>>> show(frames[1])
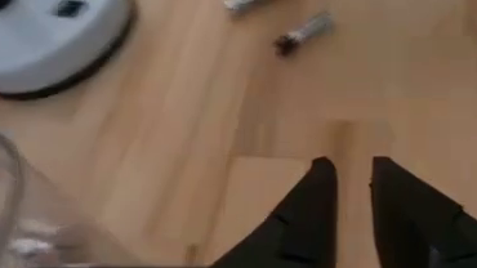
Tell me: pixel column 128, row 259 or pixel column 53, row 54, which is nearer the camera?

I'd say pixel column 128, row 259.

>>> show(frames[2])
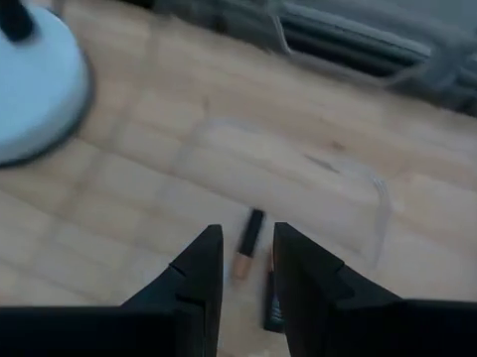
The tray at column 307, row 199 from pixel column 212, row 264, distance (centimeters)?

They're about 15.7 centimeters apart.

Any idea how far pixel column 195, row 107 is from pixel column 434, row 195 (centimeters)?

Looks like 17.8 centimeters.

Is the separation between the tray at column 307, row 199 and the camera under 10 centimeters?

Nope

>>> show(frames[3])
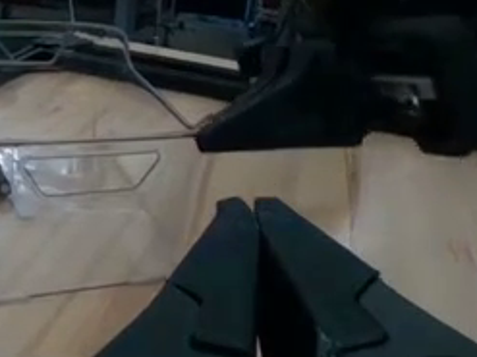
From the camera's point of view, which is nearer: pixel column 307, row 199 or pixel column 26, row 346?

pixel column 26, row 346

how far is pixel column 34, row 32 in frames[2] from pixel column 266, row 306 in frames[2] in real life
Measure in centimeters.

Looks like 24.0 centimeters.

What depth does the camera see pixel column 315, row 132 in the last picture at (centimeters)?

33.2 centimeters, roughly.

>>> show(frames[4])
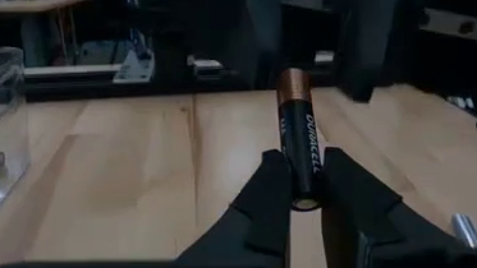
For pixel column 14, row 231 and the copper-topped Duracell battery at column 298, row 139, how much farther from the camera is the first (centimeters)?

by 20.5 centimeters

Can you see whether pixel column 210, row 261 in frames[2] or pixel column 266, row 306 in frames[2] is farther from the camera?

Pixel column 266, row 306 in frames[2] is the farther one.

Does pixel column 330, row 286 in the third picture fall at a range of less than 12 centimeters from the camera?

Yep

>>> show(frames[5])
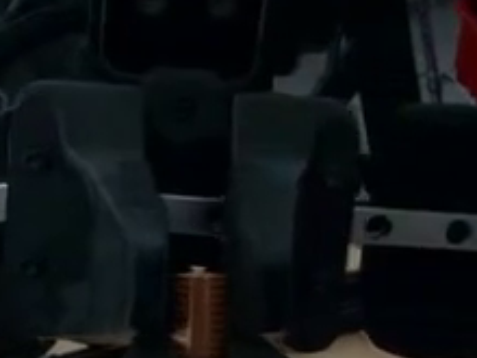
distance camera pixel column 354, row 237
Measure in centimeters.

I'd say 17.8 centimeters.

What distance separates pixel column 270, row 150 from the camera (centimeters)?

Estimated at 15.3 centimeters.

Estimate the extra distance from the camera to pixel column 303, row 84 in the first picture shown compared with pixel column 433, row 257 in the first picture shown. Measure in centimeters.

Close to 19.4 centimeters.

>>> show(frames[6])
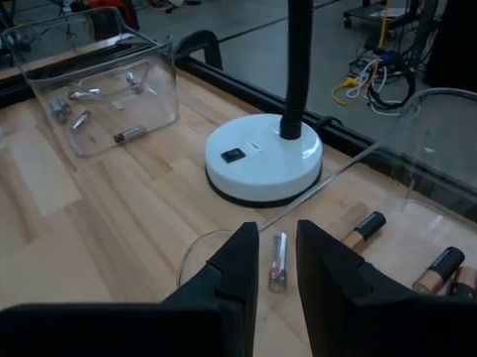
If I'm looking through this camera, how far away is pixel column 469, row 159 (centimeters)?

About 26.0 centimeters.

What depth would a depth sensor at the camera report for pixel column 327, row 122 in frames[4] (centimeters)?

It's roughly 48.3 centimeters from the lens.

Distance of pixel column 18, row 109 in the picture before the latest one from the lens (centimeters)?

Approximately 15.0 centimeters.

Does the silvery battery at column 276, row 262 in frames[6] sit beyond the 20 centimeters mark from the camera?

Yep

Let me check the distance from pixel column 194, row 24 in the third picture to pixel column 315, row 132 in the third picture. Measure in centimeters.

It's about 341.1 centimeters.

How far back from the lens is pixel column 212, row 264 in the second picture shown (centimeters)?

Roughly 7.4 centimeters from the viewpoint.

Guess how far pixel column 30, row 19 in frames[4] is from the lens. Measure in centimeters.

Pixel column 30, row 19 in frames[4] sits about 251.8 centimeters away.

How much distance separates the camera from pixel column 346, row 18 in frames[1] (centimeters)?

Around 27.1 centimeters.

